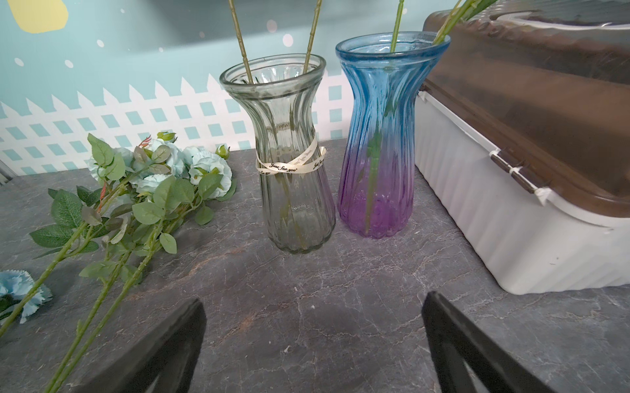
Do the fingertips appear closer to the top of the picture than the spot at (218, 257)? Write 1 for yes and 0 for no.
0
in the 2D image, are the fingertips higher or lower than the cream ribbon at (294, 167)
lower
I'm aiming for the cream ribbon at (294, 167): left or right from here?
left
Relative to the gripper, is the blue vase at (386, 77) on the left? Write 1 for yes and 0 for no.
0
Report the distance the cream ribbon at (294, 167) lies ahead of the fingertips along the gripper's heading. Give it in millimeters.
155 millimeters
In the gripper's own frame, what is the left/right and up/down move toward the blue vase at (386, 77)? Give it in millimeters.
right by 64 millimeters; up by 85 millimeters
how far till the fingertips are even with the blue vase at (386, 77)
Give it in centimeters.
15.1 centimeters
